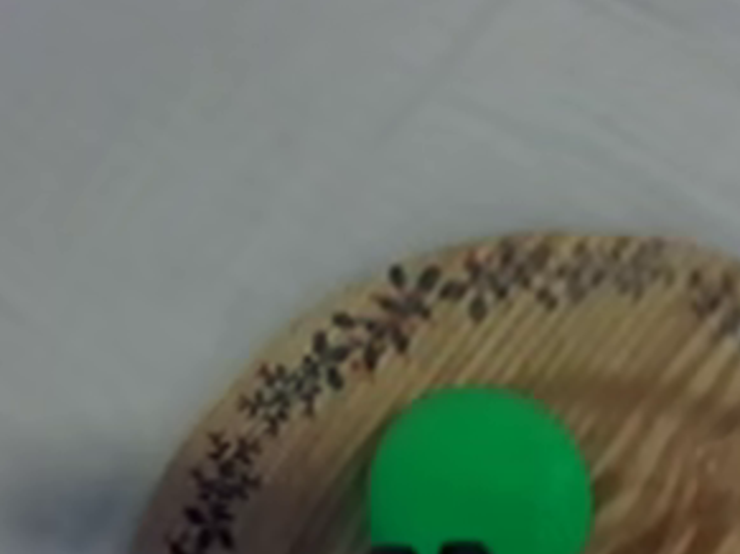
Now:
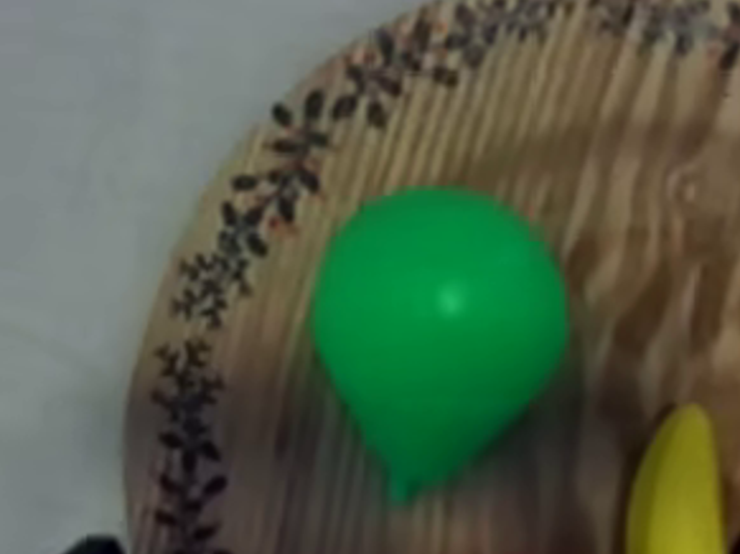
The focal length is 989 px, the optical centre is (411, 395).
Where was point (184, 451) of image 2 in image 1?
[203, 529]
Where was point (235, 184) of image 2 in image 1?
[334, 319]
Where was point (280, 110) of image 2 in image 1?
[398, 272]
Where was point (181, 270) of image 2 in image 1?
[260, 373]
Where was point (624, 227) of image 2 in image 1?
[646, 474]
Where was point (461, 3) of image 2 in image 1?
[583, 242]
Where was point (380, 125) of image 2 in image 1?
[477, 318]
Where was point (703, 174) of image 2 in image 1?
[726, 453]
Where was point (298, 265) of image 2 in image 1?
[364, 409]
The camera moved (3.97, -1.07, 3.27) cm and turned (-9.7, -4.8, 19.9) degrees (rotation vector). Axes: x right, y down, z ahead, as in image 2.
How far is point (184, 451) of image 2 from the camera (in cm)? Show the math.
Match in image 1: (203, 529)
Lens distortion: small
With the camera's turn undone = (203, 529) rotated by (9.7, 4.8, -19.9) degrees = (317, 410)
Disparity in x = 317 - 184 = 133 px
Pixels from centre = 317 - 411 = -94 px
Depth = (focal length * move right - pixels from centre * move ahead) / disparity = (989 * 3.97 - (-94) * 3.27) / 133 = (3926.33 - (-307.38)) / 133 = 4233.71 / 133 = 31.8 cm
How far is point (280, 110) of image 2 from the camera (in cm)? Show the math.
Match in image 1: (398, 272)
Lens distortion: too large to triangulate
Estimated depth ~ 29.7 cm
